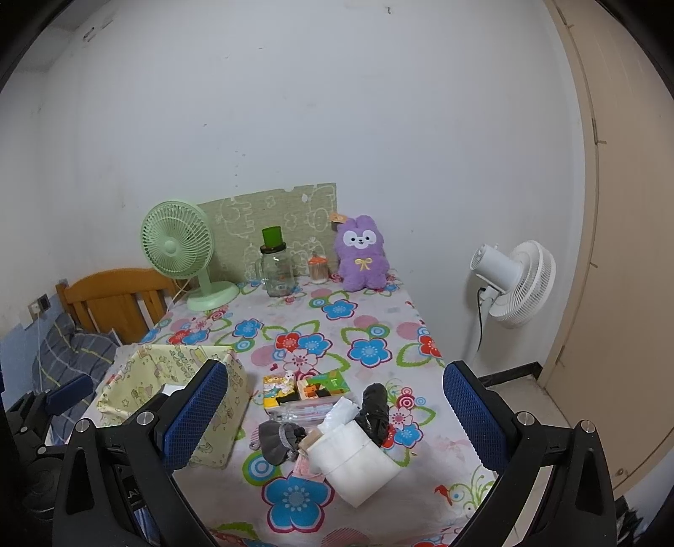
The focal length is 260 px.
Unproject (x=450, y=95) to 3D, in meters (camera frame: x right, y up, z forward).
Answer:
(0.366, 0.610, 0.589)

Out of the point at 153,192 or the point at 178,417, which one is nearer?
the point at 178,417

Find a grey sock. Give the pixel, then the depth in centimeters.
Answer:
(278, 437), 27.3 centimeters

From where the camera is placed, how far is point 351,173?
28.07 inches

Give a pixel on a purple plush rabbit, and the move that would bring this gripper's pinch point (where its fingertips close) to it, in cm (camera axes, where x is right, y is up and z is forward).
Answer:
[362, 259], offset (7.2, 11.4, 55.8)

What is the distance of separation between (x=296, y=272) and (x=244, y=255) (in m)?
0.181

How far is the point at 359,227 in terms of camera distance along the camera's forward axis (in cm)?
73.3

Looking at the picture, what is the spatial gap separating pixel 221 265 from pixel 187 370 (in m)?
0.522

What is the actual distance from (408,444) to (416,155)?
74.5cm

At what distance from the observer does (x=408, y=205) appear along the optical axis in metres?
0.754

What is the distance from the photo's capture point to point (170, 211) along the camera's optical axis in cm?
52.5

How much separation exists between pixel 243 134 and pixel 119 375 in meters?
0.707

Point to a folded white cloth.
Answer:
(354,458)

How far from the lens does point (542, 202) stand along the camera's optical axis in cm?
72.9

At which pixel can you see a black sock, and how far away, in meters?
(374, 410), 0.305 meters

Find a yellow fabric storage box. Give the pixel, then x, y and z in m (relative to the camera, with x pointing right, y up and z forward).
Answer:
[228,412], at (-0.144, -0.168, 0.302)

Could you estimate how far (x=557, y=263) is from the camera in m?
0.821

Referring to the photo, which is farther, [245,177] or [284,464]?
[245,177]

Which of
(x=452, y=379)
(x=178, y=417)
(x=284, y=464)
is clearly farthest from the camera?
(x=284, y=464)

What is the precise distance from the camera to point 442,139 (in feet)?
2.168

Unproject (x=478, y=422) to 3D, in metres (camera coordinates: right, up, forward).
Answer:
(0.052, -0.048, 0.074)

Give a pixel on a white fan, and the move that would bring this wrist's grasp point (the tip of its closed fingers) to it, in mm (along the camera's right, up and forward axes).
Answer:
(513, 281), offset (532, 56, 513)

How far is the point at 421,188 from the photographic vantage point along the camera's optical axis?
73.1 cm
